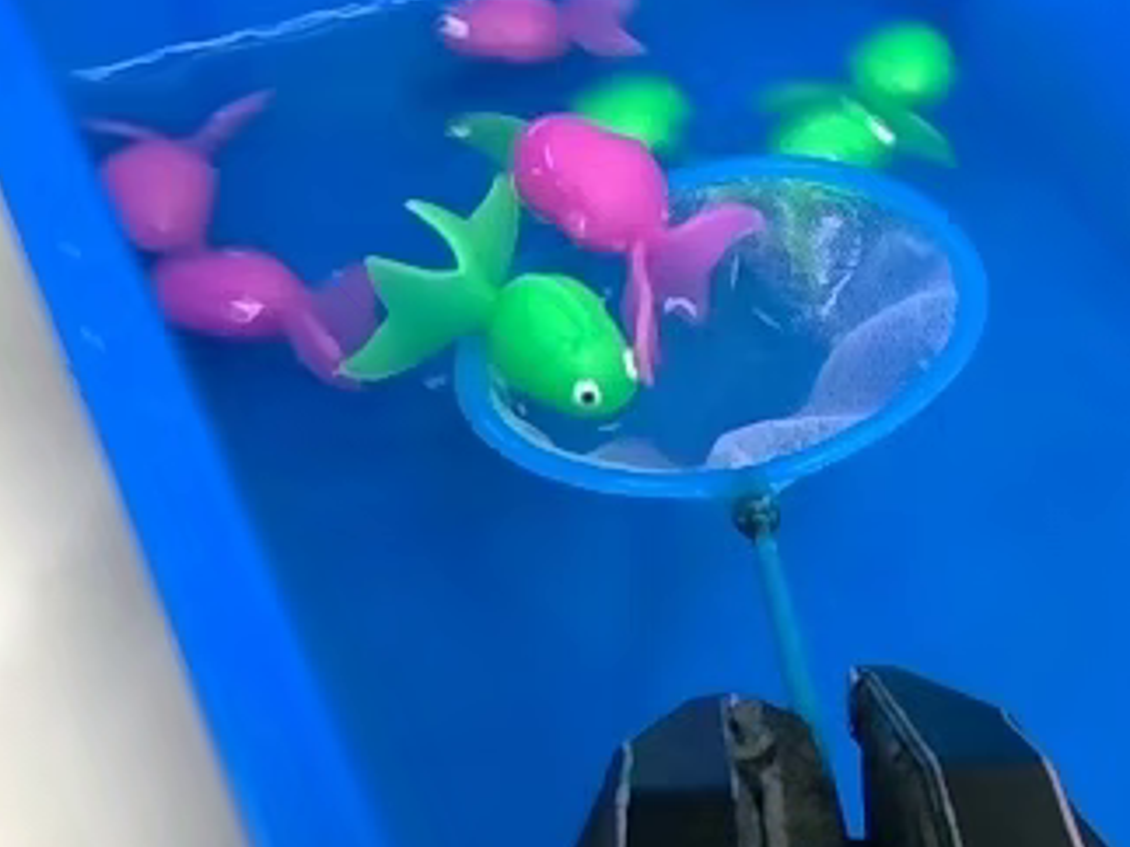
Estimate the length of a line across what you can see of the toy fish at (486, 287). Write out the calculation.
True span ≈ 3.4 cm
Edge pixels: (364, 267), (605, 307)
Apparent span = √((605 - 364)² + (307 - 267)²) = 244 px
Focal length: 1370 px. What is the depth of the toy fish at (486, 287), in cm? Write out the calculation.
Depth = focal length · true span / apparent span = 1370 · 3.4 / 244 = 19.1 cm
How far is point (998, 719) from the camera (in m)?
0.08
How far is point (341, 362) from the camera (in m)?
0.23
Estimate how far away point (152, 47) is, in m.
0.23
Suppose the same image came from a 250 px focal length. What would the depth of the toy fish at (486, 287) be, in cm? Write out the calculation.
Depth = focal length · true span / apparent span = 250 · 3.4 / 244 = 3.5 cm
